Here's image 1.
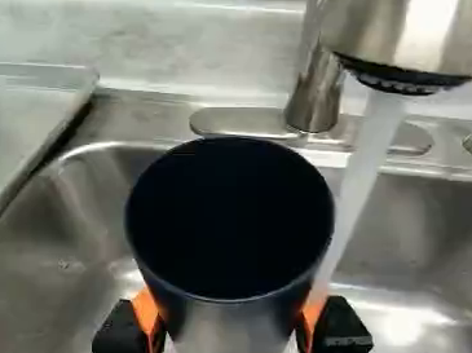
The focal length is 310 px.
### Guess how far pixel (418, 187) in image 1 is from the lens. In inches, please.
12.8 inches

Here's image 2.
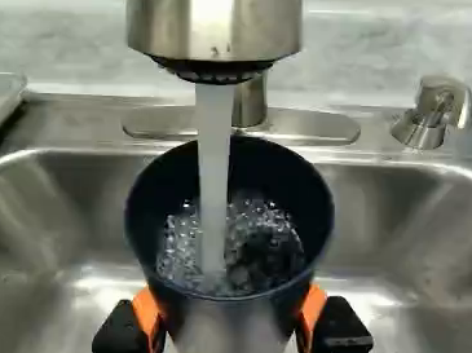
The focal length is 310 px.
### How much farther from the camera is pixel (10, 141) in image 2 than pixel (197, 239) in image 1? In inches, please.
7.5 inches

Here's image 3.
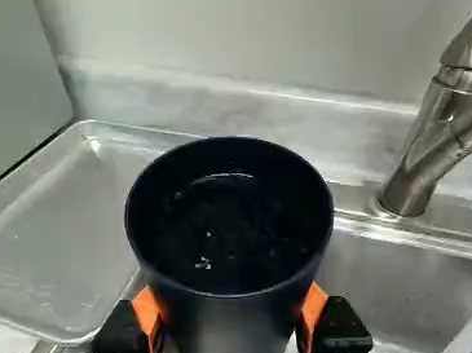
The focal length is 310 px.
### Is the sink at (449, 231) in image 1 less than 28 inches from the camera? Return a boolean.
True

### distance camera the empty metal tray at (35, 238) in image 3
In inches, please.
13.5 inches

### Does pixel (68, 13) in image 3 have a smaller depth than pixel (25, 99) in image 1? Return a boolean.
False

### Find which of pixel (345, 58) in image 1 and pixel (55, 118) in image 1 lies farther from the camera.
Pixel (55, 118) in image 1

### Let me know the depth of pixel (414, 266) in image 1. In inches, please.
15.0 inches

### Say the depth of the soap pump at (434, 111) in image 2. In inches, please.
12.7 inches

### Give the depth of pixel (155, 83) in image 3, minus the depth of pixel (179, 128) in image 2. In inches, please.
5.0 inches

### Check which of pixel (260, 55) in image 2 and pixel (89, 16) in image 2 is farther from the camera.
Pixel (89, 16) in image 2

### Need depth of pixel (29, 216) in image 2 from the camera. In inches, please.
13.7 inches

